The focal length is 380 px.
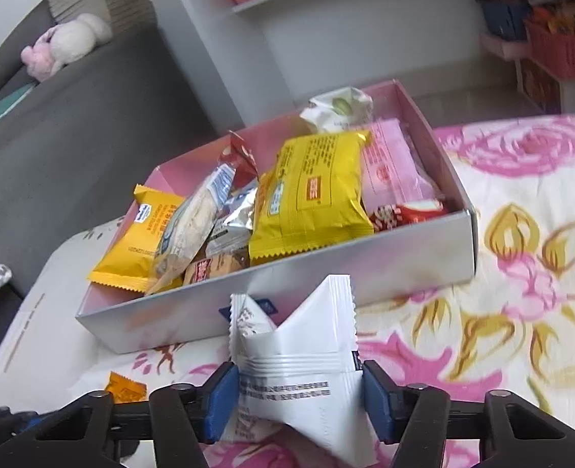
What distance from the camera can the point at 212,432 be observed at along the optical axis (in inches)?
3.49

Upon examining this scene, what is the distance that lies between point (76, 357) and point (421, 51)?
3.698 feet

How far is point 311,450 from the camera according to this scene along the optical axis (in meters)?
0.15

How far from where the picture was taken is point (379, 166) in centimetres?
21.3

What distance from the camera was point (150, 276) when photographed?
0.852ft

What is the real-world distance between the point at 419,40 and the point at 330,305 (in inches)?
43.26

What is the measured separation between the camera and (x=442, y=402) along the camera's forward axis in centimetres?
8.1

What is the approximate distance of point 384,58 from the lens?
1.03 m

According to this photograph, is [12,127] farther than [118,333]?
Yes

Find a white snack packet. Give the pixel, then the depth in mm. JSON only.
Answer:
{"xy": [299, 354], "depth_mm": 121}

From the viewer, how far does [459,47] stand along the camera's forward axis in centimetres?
95.5

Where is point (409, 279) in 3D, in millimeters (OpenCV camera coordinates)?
(62, 22, 184)

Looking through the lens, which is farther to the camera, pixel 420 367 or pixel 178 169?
pixel 178 169

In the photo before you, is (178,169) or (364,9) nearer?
(178,169)

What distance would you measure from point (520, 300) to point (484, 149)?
0.476 ft

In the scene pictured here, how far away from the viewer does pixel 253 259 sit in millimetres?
198

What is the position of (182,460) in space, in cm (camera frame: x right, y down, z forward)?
(-2.0, 4.1, 5.9)

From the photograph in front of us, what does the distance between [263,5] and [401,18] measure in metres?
0.39
